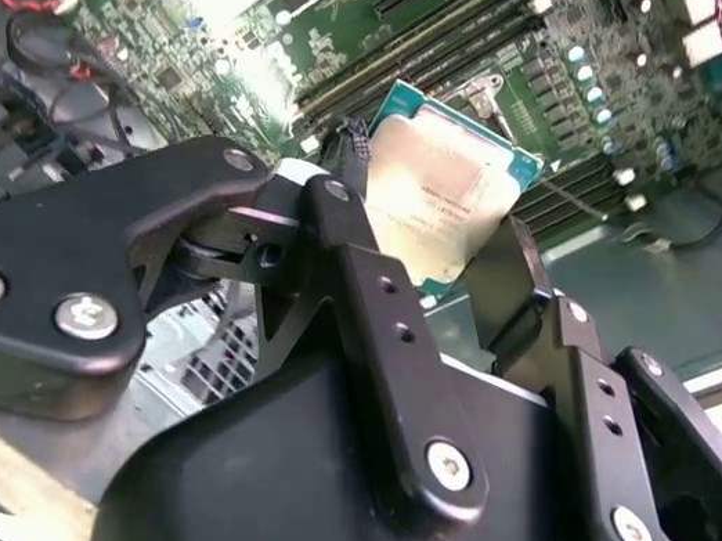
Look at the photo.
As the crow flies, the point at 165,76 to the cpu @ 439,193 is 0.241 meters.
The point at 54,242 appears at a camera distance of 0.072 meters.
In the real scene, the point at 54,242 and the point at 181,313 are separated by 0.254 meters, point to point.
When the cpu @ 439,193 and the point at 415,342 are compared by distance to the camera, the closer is the point at 415,342.
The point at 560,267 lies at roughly 0.353 meters from the camera.
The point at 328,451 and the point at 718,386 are 0.221 meters apart.
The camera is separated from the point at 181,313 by 0.317 meters.
